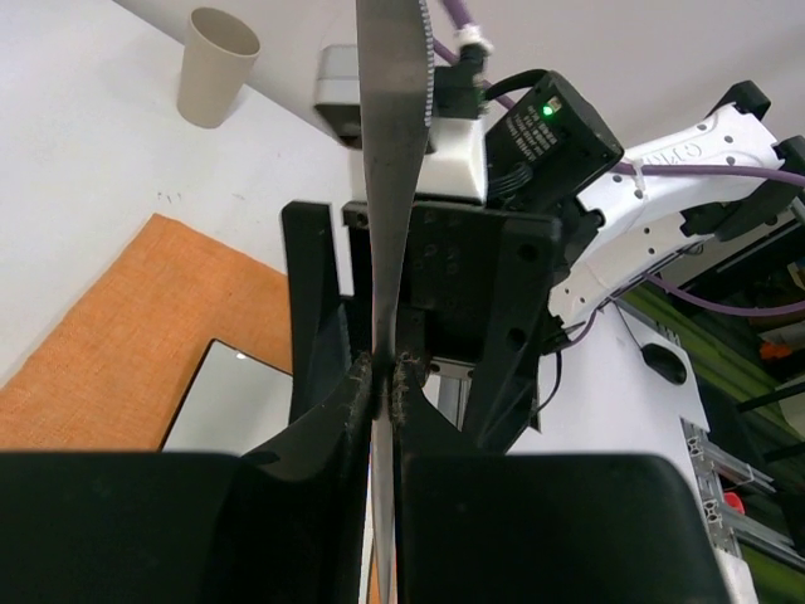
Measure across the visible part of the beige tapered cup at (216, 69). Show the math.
Physical size ≈ 7.8 cm
Edge pixels: (182, 63), (248, 75)
Size in the image = √((248 − 182)² + (75 − 63)²) = 67 px
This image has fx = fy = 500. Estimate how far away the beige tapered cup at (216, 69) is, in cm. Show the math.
Depth = focal length × physical size / size in the image = 500 × 7.8 / 67 = 58.2 cm
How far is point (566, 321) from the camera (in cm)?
62.4
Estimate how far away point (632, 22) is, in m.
0.662
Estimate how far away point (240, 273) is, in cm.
55.8
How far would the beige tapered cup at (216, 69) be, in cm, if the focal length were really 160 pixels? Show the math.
Depth = focal length × physical size / size in the image = 160 × 7.8 / 67 = 18.6 cm
